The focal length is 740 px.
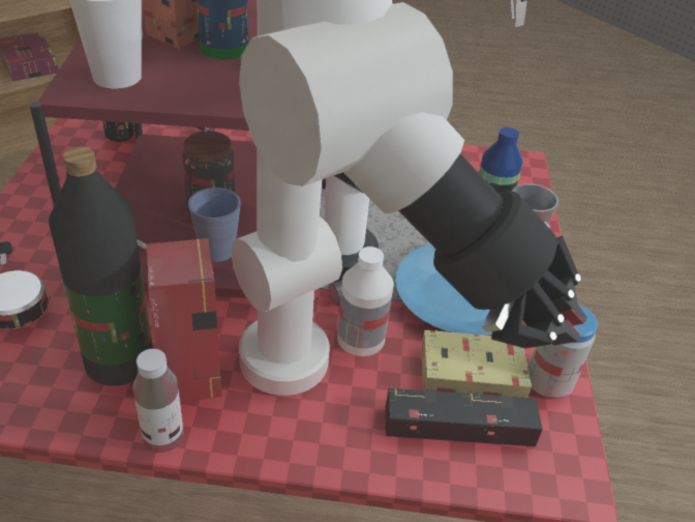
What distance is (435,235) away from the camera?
0.456 meters

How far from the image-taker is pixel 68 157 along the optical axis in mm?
728

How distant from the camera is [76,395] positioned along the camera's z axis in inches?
35.07

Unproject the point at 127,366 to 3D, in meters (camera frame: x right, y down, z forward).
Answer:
(-0.268, 0.128, 0.890)

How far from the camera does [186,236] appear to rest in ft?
3.625

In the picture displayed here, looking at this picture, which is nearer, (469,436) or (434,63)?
(434,63)

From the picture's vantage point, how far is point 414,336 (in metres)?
1.008

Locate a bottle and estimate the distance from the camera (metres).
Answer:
[157,402], 0.780 metres

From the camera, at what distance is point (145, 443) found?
0.840m

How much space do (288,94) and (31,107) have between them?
21.69 inches

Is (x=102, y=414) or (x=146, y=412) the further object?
(x=102, y=414)

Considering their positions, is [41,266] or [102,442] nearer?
[102,442]

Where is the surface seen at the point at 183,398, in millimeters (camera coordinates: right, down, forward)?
(-200, 167, 891)

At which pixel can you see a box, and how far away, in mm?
(473, 365), 932 mm

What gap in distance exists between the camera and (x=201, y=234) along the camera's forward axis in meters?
1.032

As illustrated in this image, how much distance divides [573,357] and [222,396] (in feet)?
1.400

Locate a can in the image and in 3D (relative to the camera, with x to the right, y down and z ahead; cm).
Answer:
[12, 299], at (-44.1, 5.1, 95.4)

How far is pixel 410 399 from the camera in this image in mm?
880

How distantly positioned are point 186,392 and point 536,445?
0.424 meters

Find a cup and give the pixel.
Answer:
(216, 227)

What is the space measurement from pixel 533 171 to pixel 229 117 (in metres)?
0.677
